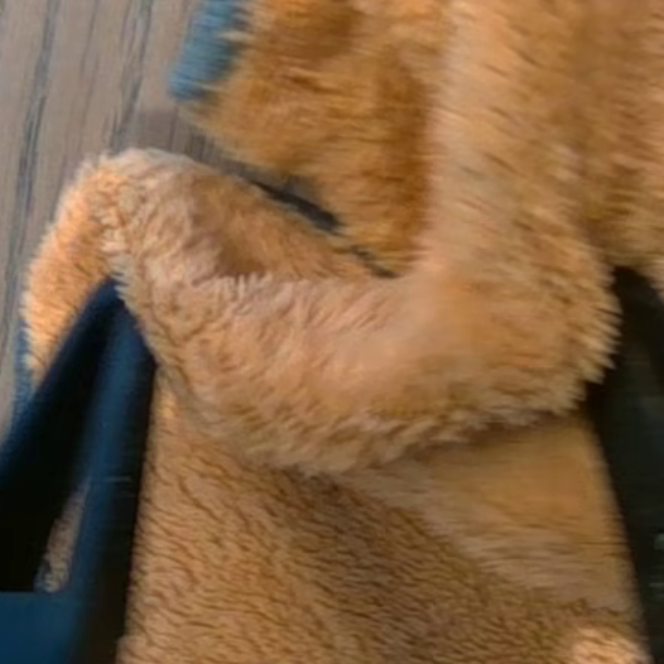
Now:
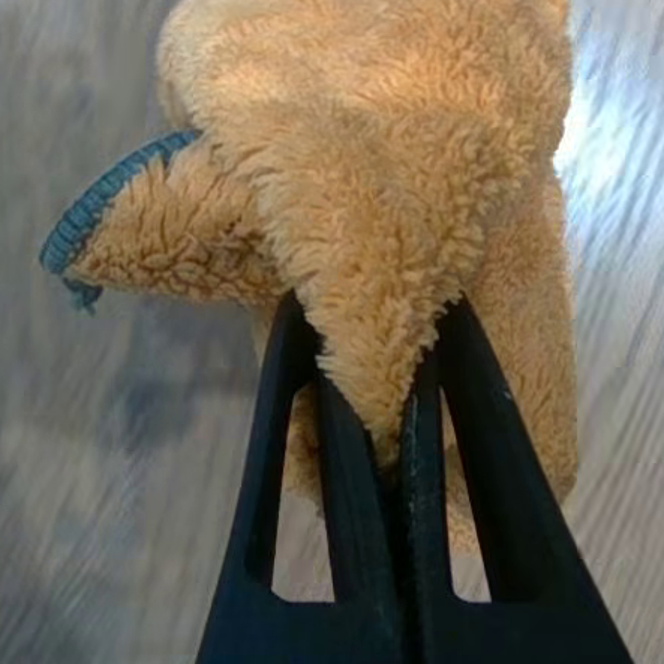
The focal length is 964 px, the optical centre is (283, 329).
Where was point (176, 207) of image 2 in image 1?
moved
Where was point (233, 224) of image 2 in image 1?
moved
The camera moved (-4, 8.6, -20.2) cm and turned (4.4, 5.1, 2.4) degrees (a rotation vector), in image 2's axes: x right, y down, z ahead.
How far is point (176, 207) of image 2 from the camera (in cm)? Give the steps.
In image 1: it moved, so can't triangulate
Depth by eye ≈ 12.9 cm
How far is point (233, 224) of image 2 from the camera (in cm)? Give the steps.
In image 1: it moved, so can't triangulate
Depth by eye ≈ 12.7 cm
